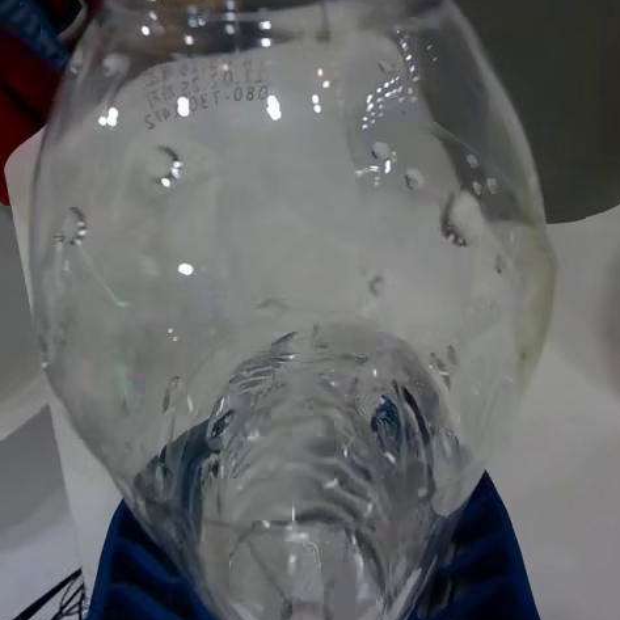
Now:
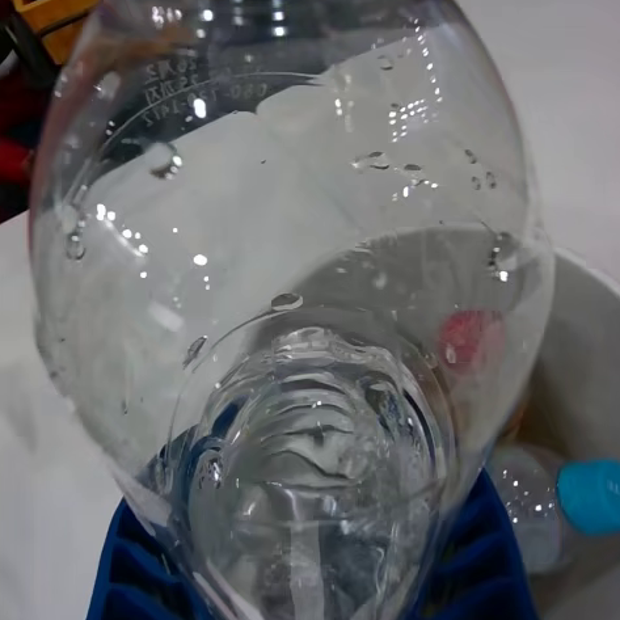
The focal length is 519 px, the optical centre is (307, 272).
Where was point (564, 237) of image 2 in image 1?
out of view
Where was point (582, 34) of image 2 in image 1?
out of view
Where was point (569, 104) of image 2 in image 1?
out of view
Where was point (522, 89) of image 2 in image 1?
out of view
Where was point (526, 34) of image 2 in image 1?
out of view
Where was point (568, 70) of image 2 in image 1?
out of view
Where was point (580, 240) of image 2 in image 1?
out of view
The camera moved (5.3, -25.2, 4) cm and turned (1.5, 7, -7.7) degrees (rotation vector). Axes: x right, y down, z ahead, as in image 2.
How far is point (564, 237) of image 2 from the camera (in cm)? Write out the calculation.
In image 1: out of view, so can't triangulate
Depth ≈ 52.5 cm
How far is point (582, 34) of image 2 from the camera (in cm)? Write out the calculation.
In image 1: out of view, so can't triangulate
Depth ≈ 72.3 cm
